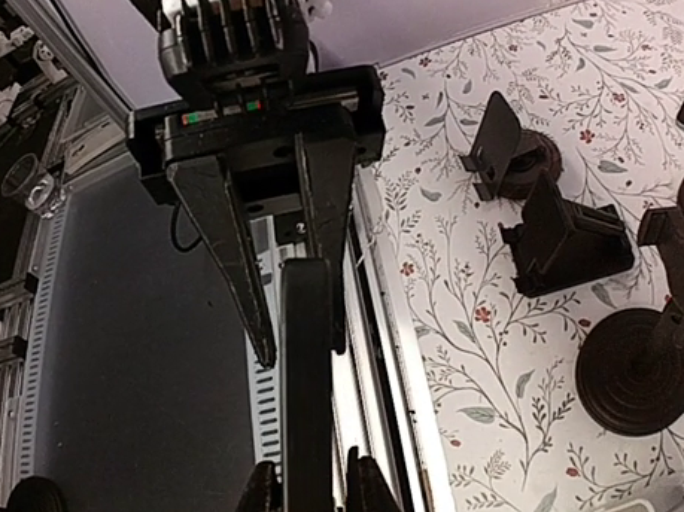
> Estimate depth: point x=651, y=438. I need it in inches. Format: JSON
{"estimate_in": 13.9}
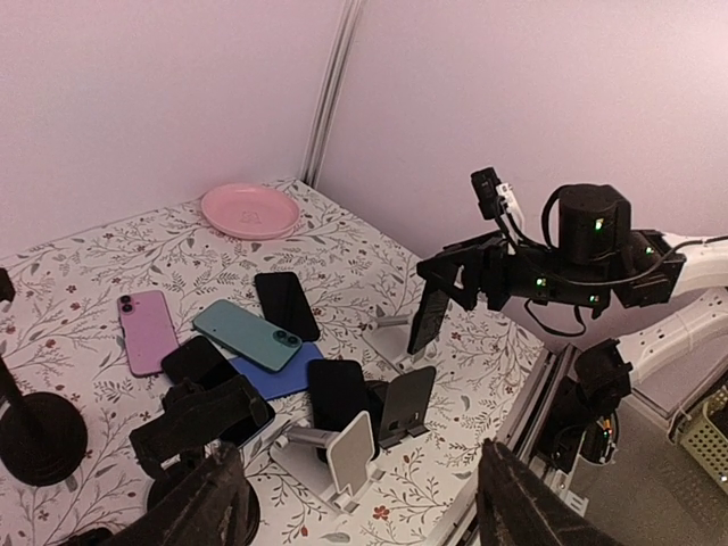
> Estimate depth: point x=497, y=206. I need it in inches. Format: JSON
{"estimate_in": 14.9}
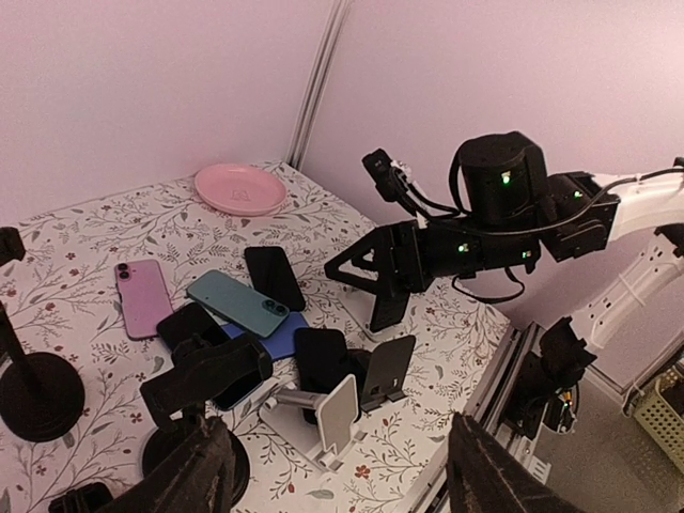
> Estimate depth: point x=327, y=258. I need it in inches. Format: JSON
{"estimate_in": 26.4}
